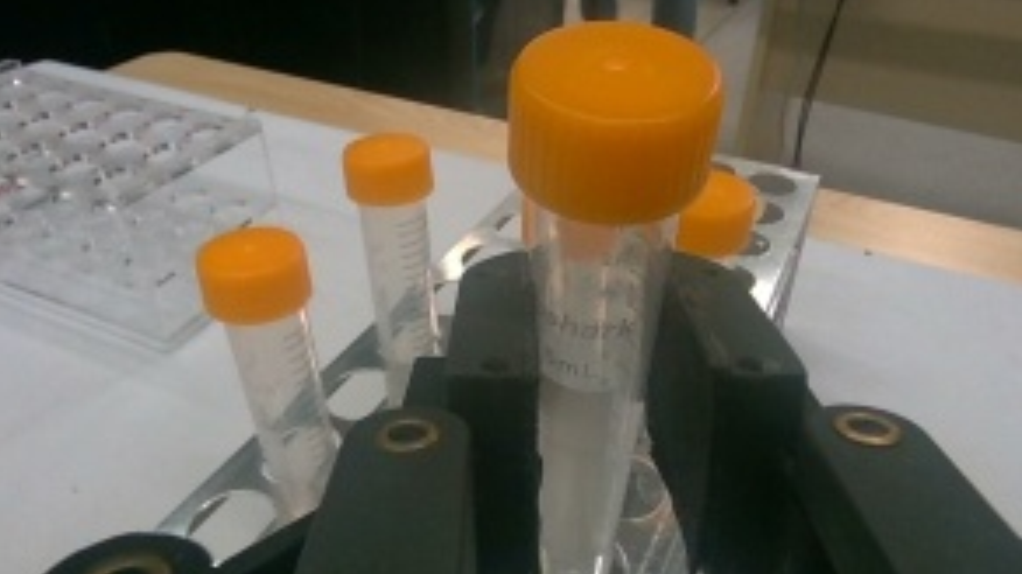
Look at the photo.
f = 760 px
Seen from the camera, does reaching the orange-capped tube at (x=253, y=260) from its right put the hand between the orange cap at (x=614, y=85) and the orange-capped tube at (x=253, y=260)?
Answer: yes
If I'm facing the camera, should I look to my left or right of the orange cap at (x=614, y=85) to find the orange-capped tube at (x=253, y=260)?
Answer: right
Which of the orange cap at (x=614, y=85) or the orange-capped tube at (x=253, y=260) could the wrist camera touch with a longer straight move?
Answer: the orange-capped tube
